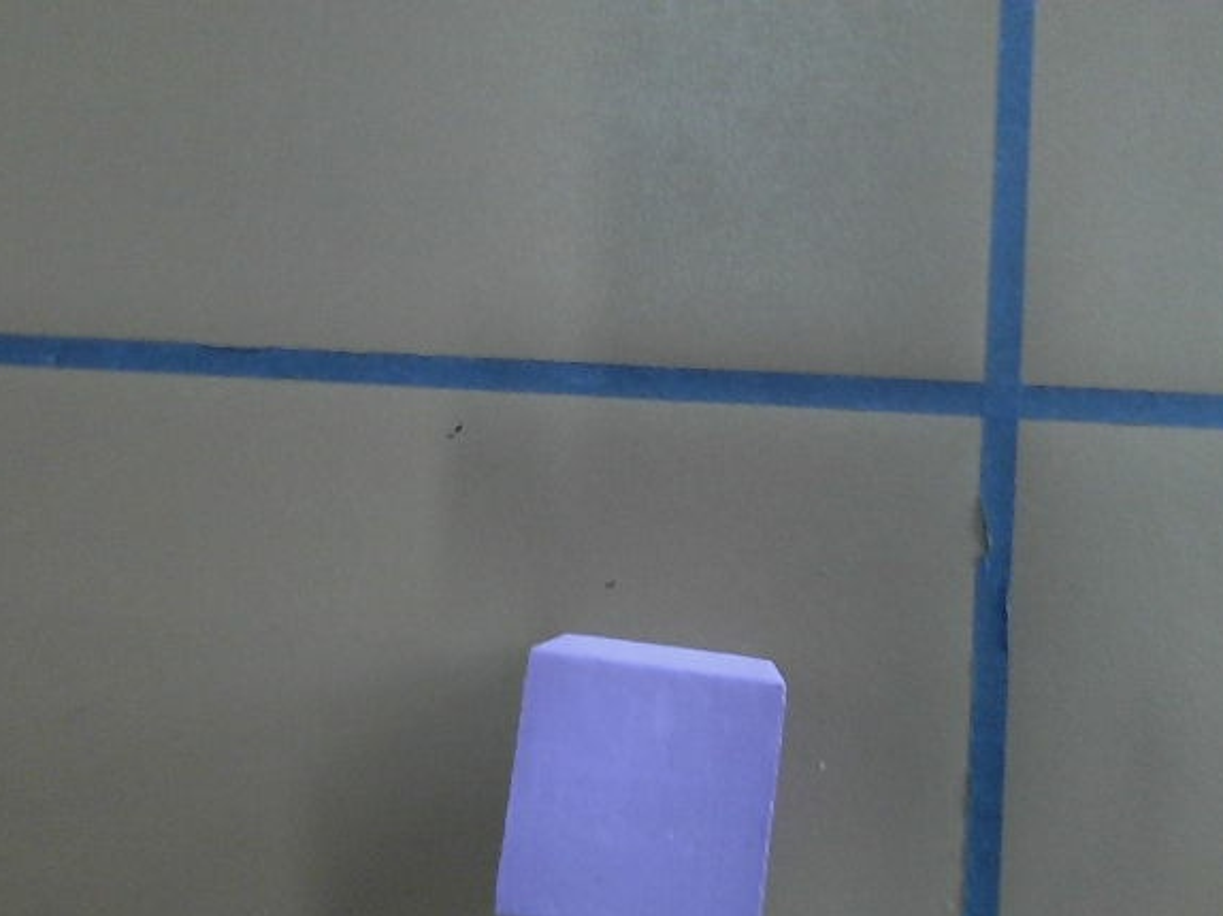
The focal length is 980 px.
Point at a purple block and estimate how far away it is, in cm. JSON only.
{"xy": [646, 744], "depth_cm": 22.3}
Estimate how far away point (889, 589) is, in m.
0.281
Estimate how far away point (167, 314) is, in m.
0.301
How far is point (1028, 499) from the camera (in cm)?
28.1
